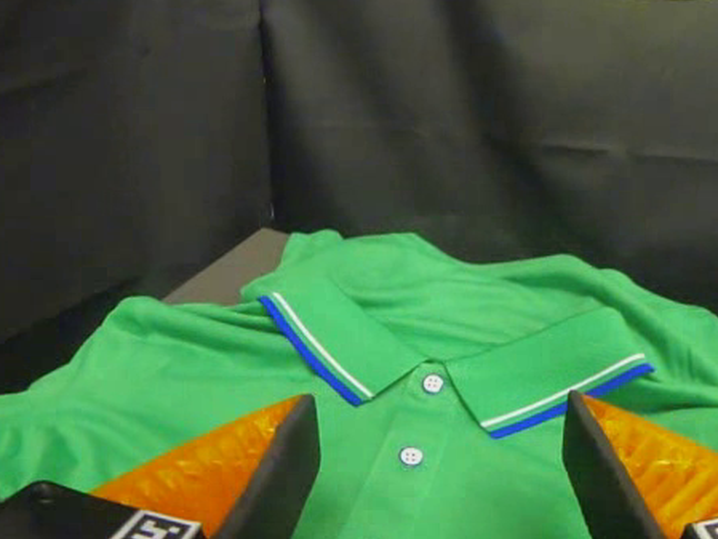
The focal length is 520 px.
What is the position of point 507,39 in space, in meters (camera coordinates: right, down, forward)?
(0.219, -0.402, 0.703)

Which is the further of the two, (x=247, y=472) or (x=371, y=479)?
(x=371, y=479)

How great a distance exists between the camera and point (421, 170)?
0.868 metres

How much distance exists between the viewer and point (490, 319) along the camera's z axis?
11.57 inches

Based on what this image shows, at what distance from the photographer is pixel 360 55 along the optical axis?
0.773 m

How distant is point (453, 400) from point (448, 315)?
0.074m

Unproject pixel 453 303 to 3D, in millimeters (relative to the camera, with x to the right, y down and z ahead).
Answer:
(55, 23, 306)

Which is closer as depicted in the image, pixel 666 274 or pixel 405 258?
pixel 405 258

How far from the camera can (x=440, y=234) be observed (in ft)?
3.035

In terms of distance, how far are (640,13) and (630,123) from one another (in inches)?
7.90

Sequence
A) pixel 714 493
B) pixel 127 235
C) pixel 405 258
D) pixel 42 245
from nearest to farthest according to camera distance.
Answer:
pixel 714 493, pixel 405 258, pixel 42 245, pixel 127 235

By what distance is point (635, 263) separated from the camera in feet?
2.602

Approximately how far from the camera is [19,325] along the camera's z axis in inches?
25.20

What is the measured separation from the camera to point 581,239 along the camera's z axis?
821 millimetres

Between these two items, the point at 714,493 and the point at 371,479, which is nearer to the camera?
the point at 714,493

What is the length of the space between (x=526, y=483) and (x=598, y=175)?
70.4cm

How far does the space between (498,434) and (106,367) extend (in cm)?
20.8

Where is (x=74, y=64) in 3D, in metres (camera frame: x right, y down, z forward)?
(-0.395, -0.286, 0.574)

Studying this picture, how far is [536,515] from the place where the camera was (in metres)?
0.171

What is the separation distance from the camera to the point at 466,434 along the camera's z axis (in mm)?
214

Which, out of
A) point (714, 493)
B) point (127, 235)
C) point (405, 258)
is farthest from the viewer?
point (127, 235)

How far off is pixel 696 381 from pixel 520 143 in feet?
2.119

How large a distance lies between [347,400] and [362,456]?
1.30 inches
